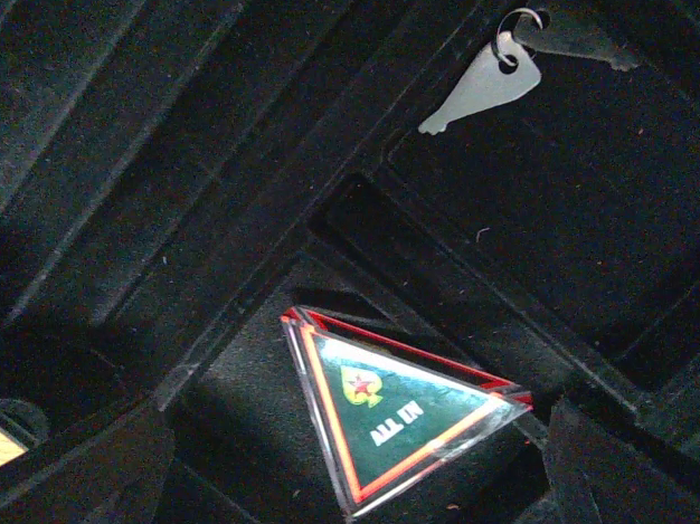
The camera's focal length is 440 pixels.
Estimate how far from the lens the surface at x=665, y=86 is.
0.118 m
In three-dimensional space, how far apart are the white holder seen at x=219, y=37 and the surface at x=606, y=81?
This image doesn't seem to have a white holder in it.
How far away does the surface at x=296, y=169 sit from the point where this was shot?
0.126 m
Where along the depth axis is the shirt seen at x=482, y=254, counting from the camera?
I don't see the shirt anywhere in the frame.
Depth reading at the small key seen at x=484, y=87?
0.120 m
